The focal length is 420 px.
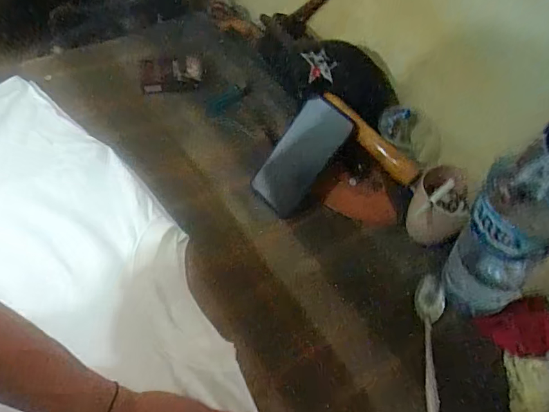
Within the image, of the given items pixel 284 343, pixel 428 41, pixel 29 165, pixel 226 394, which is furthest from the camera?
pixel 428 41

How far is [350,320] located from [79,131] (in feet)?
1.615

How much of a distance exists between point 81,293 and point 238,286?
19.6cm

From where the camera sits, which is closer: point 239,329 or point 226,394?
point 226,394

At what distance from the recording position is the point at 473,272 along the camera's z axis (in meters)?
0.534

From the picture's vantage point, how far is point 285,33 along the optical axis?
0.715m

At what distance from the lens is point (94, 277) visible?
1.753 ft

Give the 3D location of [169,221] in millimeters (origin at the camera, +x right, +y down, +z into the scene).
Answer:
(-142, 21, 575)

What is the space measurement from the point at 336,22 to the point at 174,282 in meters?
0.454

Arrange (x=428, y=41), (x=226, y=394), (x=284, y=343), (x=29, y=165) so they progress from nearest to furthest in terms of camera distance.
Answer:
1. (x=226, y=394)
2. (x=284, y=343)
3. (x=29, y=165)
4. (x=428, y=41)

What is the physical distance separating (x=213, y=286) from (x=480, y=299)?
0.345 m

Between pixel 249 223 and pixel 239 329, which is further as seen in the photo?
pixel 249 223

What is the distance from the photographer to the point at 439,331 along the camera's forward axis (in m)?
0.536

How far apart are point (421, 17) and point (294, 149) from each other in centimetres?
27.6

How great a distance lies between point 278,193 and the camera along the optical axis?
62.9cm

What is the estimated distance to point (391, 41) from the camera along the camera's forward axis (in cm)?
67.6

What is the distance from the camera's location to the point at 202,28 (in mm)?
837

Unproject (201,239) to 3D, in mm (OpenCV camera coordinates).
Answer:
(-104, 47, 603)

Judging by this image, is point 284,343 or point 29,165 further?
point 29,165

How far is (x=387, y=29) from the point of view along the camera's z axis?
0.655 m

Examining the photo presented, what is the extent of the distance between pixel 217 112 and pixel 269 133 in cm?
11.2

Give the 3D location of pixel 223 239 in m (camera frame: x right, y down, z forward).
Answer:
(-0.073, 0.048, 0.607)

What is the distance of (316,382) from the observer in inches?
19.88
